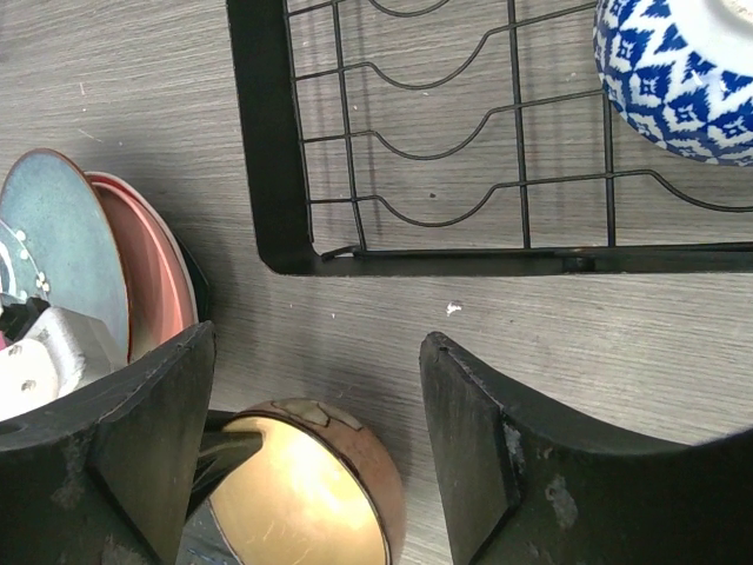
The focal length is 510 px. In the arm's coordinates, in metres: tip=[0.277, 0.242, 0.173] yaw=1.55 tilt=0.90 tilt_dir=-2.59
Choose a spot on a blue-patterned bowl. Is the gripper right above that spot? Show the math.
Blue-patterned bowl: pixel (708, 64)
Where the gripper would land: (484, 277)
Error right in the picture ≈ 0.089 m
Error up in the picture ≈ 0.085 m
Picture right, in the arm's axes = (cos(yaw), sin(yaw)) = (cos(1.55), sin(1.55)) = (0.021, 1.000)
Picture up, in the arm's axes = (-sin(yaw), cos(yaw)) = (-1.000, 0.021)
Move = error right × picture right + error up × picture up = 0.089 × (0.021, 1.000) + 0.085 × (-1.000, 0.021) = (-0.083, 0.091) m
Target = tip + move = (0.277, 0.242) + (-0.083, 0.091) = (0.194, 0.333) m
Distance to move = √((-0.083)² + 0.091²) = 0.123 m
Lined up (within 0.02 m)? 0.123 ≥ 0.02, so no
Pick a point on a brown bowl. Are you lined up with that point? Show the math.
Brown bowl: pixel (310, 500)
Where the gripper would land: (484, 277)
Error right in the picture ≈ -0.102 m
Error up in the picture ≈ -0.158 m
Picture right, in the arm's axes = (cos(yaw), sin(yaw)) = (cos(1.55), sin(1.55)) = (0.021, 1.000)
Picture up, in the arm's axes = (-sin(yaw), cos(yaw)) = (-1.000, 0.021)
Move = error right × picture right + error up × picture up = -0.102 × (0.021, 1.000) + (-0.158) × (-1.000, 0.021) = (0.156, -0.105) m
Target = tip + move = (0.277, 0.242) + (0.156, -0.105) = (0.433, 0.137) m
Distance to move = √(0.156² + (-0.105)²) = 0.188 m
Lined up (within 0.02 m)? 0.188 ≥ 0.02, so no
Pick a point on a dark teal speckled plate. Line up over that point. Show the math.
Dark teal speckled plate: pixel (57, 250)
Where the gripper would land: (484, 277)
Error right in the picture ≈ -0.335 m
Error up in the picture ≈ 0.001 m
Picture right, in the arm's axes = (cos(yaw), sin(yaw)) = (cos(1.55), sin(1.55)) = (0.021, 1.000)
Picture up, in the arm's axes = (-sin(yaw), cos(yaw)) = (-1.000, 0.021)
Move = error right × picture right + error up × picture up = -0.335 × (0.021, 1.000) + 0.001 × (-1.000, 0.021) = (-0.008, -0.335) m
Target = tip + move = (0.277, 0.242) + (-0.008, -0.335) = (0.269, -0.093) m
Distance to move = √((-0.008)² + (-0.335)²) = 0.335 m
Lined up before moving (within 0.02 m)? 0.335 ≥ 0.02, so no
